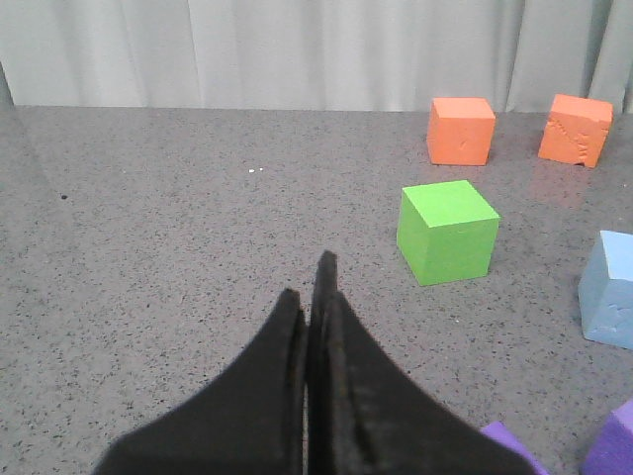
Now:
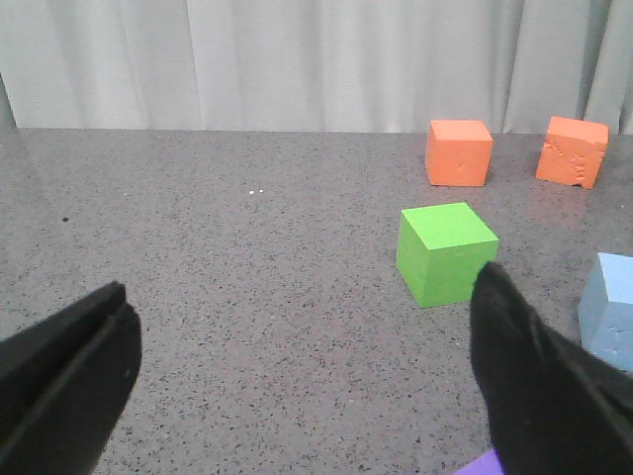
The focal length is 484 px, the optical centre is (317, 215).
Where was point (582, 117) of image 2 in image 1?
[586, 95]
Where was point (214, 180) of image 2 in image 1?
[213, 158]
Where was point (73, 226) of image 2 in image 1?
[72, 203]
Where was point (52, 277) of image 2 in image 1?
[52, 254]
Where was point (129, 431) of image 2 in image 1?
[129, 406]
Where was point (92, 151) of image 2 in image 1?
[90, 129]
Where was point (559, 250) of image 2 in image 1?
[560, 229]
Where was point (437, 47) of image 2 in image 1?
[440, 24]
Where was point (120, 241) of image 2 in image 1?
[119, 219]
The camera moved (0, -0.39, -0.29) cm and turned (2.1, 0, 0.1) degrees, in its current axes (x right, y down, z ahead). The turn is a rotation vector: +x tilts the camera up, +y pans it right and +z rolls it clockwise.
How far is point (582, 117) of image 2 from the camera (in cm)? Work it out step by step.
In image 1: (586, 95)
Lens distortion: small
With the camera's turn undone = (586, 95) rotated by (-2.1, 0, -0.1) degrees = (584, 113)
Disparity in y = 113 − 117 = -4 px, too small to triangulate
Depth ≈ 69.1 cm
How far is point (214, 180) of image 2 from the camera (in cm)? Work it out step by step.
In image 1: (213, 158)
Lens distortion: small
With the camera's turn undone = (213, 158) rotated by (-2.1, 0, -0.1) degrees = (213, 176)
Disparity in y = 176 − 180 = -4 px, too small to triangulate
Depth ≈ 60.0 cm
